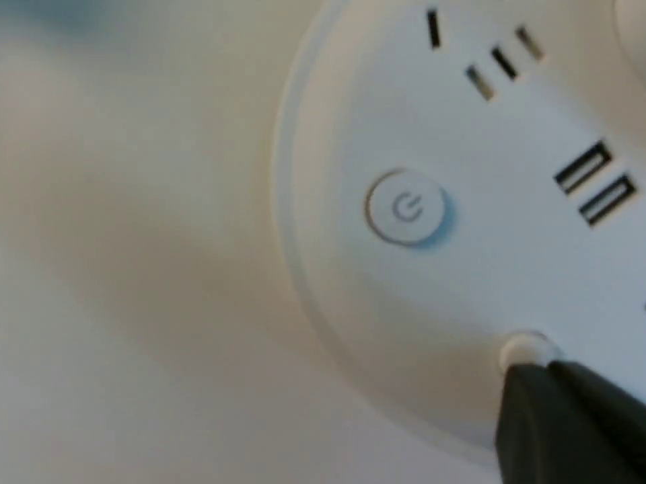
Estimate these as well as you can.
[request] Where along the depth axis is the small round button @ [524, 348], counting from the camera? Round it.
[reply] About 5 inches.
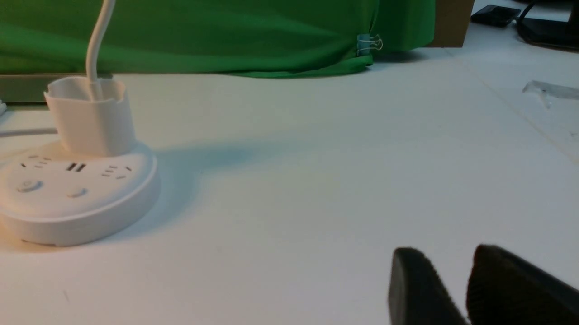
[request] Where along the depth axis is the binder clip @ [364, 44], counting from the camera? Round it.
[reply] About 25 inches.
